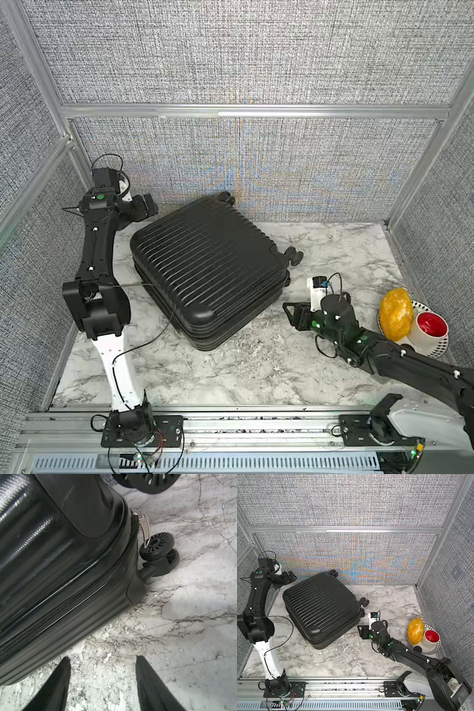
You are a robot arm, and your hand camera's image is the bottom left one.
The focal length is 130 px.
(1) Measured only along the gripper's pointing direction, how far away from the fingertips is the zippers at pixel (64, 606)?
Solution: The zippers at pixel (64, 606) is 2.1 in ahead.
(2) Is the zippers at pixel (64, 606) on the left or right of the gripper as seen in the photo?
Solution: Left for the zippers at pixel (64, 606).
